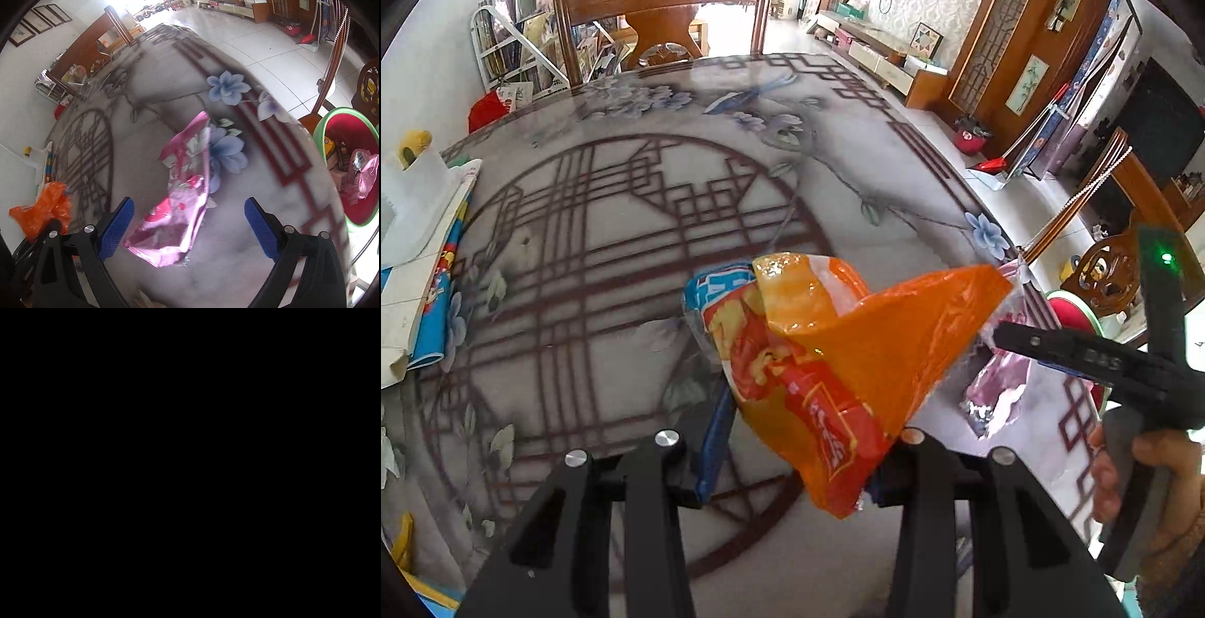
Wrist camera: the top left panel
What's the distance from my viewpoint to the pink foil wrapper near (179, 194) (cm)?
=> 11.0 centimeters.
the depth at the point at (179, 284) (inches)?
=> 4.8 inches.
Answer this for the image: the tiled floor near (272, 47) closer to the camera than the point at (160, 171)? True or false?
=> False.
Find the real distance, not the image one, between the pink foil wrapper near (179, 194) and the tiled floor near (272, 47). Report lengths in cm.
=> 181.3 centimeters.
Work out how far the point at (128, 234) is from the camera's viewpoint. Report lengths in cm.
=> 16.2 centimeters.
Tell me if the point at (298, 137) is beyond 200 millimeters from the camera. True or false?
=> False.
